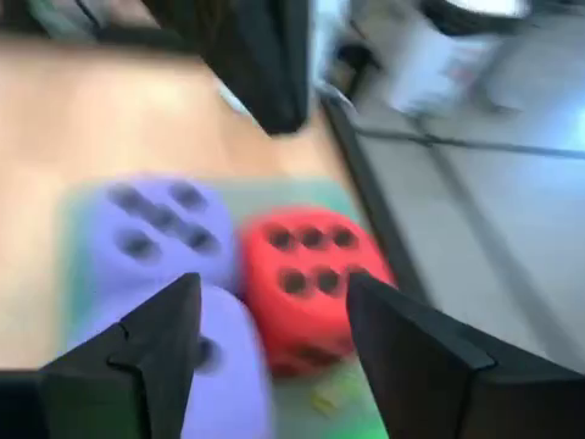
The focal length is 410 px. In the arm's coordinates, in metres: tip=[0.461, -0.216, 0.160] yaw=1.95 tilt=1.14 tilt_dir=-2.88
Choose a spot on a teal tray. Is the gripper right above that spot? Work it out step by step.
Teal tray: pixel (74, 214)
Going straight down, the gripper lands: below the picture
Offset right in the picture ~ -0.097 m
Offset up in the picture ~ 0.160 m
Picture right, in the arm's axes = (cos(yaw), sin(yaw)) = (cos(1.95), sin(1.95)) = (-0.370, 0.929)
Picture up, in the arm's axes = (-sin(yaw), cos(yaw)) = (-0.929, -0.370)
Move = offset right * picture right + offset up * picture up = -0.097 * (-0.370, 0.929) + 0.160 * (-0.929, -0.370) = (-0.113, -0.149) m
Goal = tip + move = (0.461, -0.216) + (-0.113, -0.149) = (0.348, -0.365) m
Distance to move = sqrt((-0.113)**2 + (-0.149)**2) = 0.187 m
Lined up (within 0.02 m)? 0.187 >= 0.02, so no
